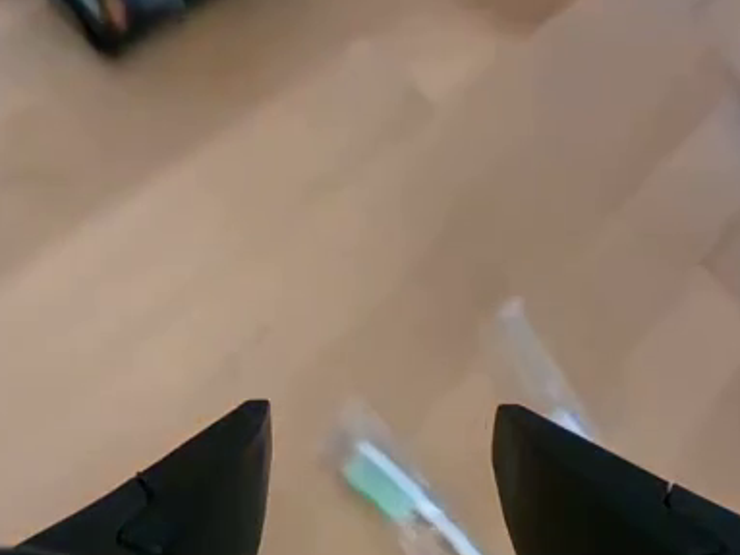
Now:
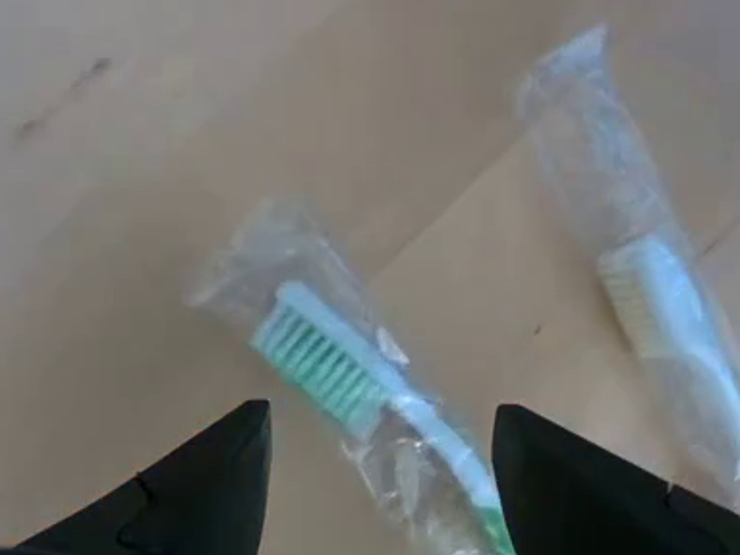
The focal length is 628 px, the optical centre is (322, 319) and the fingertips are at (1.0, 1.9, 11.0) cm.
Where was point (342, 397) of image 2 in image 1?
[392, 504]
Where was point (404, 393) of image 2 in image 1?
[425, 503]
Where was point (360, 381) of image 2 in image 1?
[402, 496]
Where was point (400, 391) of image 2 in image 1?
[423, 502]
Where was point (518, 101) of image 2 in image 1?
[480, 336]
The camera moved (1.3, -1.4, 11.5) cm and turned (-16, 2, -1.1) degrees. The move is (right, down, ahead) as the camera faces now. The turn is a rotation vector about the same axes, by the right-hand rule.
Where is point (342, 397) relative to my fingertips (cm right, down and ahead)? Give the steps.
Same point in image 1: (392, 504)
Lens distortion: small
Without the rotation = (392, 504) rotated by (16, -2, 1.1) degrees = (366, 324)
Disparity in y = 324 − 397 = -73 px
Pixels from centre = 324 − 319 = 5 px
Depth = (focal length × move down − pixels from centre × move ahead) ÷ disparity = (628 × (-1.4) − 5 × 11.5) ÷ (-73) = (-879.2 − 57.5) ÷ (-73) = -936.7 ÷ (-73) = 12.8 cm
Right of the camera = (x − centre x) × depth ÷ focal length = (342 − 322) × 12.8 ÷ 628 = 0.4 cm
Down from the camera = (y − centre y) × depth ÷ focal length = (397 − 319) × 12.8 ÷ 628 = 1.6 cm
Offset = (right, down, depth) − fingertips = (0.4, 1.6, 12.8) − (1.0, 1.9, 11.0) = (-0.6, -0.3, 1.8) cm
Would closing now pinch that exact spot? no
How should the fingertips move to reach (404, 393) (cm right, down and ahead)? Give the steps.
Same point in image 1: (425, 503)
Lens distortion: small
Without the rotation = (425, 503) rotated by (16, -2, 1.1) degrees = (397, 324)
Disparity in y = 324 − 393 = -69 px
Pixels from centre = 324 − 319 = 5 px
Depth = (focal length × move down − pixels from centre × move ahead) ÷ disparity = (628 × (-1.4) − 5 × 11.5) ÷ (-69) = (-879.2 − 57.5) ÷ (-69) = -936.7 ÷ (-69) = 13.6 cm
Right of the camera = (x − centre x) × depth ÷ focal length = (404 − 322) × 13.6 ÷ 628 = 1.8 cm
Down from the camera = (y − centre y) × depth ÷ focal length = (393 − 319) × 13.6 ÷ 628 = 1.6 cm
Offset = (right, down, depth) − fingertips = (1.8, 1.6, 13.6) − (1.0, 1.9, 11.0) = (0.8, -0.3, 2.6) cm
Would closing now pinch that exact spot? no
